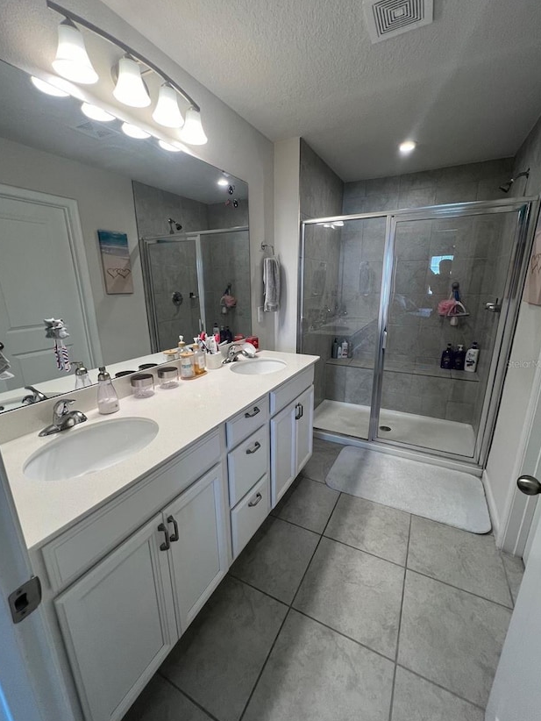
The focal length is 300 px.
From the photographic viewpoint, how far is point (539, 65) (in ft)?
4.93

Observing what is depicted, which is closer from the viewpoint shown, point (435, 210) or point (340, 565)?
point (340, 565)

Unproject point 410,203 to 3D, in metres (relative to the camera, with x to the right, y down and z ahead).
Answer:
(1.35, -1.52, 2.89)

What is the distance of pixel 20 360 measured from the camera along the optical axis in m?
1.07

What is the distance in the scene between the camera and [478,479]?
7.08ft

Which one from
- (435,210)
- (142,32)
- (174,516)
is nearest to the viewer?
(174,516)

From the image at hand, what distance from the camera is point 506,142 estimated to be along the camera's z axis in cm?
225

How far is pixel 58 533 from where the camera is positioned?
65cm

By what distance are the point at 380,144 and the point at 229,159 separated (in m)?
1.24

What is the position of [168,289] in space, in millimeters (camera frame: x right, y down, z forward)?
(-558, -387, 1639)

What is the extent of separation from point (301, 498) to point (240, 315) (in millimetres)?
1344

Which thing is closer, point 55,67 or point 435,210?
point 55,67

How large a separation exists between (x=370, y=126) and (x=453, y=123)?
55 centimetres

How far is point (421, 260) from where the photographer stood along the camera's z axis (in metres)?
2.83

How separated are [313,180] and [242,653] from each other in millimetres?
3012

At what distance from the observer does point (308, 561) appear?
5.01 feet

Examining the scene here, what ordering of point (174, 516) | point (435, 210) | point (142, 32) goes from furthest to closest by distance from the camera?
point (435, 210) > point (142, 32) > point (174, 516)

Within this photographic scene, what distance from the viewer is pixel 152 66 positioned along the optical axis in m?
1.28

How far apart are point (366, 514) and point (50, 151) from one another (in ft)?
7.69

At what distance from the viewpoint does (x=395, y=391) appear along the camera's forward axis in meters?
3.13

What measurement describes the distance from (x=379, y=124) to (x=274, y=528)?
107 inches

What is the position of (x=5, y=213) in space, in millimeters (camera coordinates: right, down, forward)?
(-872, -483, 985)

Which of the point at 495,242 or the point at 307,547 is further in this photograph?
the point at 495,242
